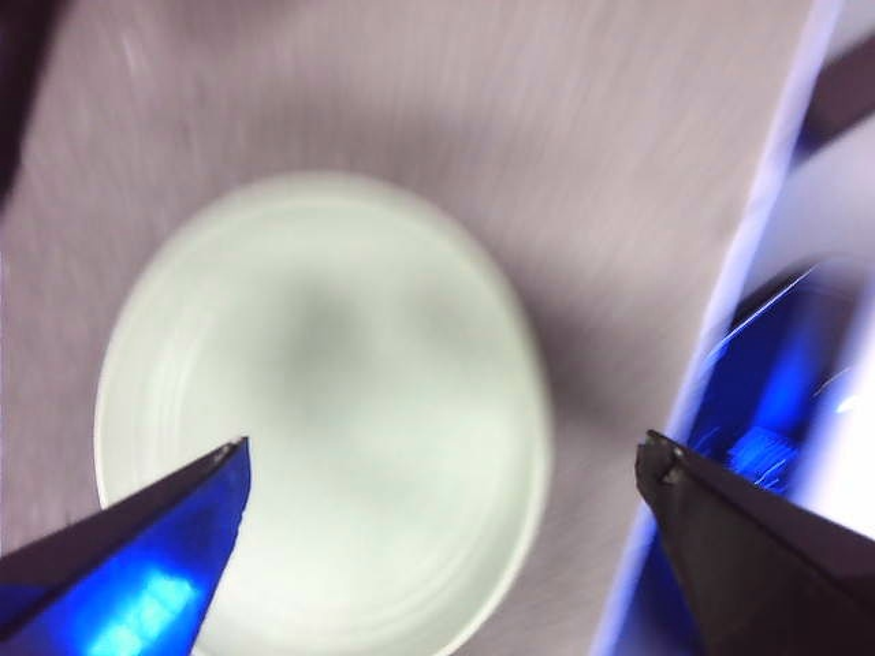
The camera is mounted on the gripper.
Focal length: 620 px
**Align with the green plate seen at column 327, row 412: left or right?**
left

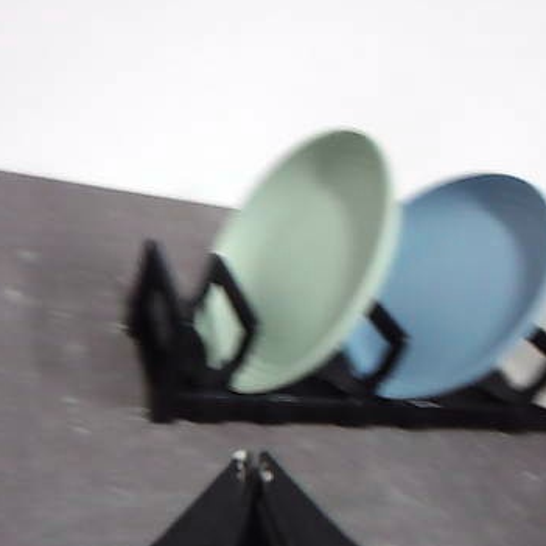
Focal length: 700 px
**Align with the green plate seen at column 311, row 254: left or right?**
right

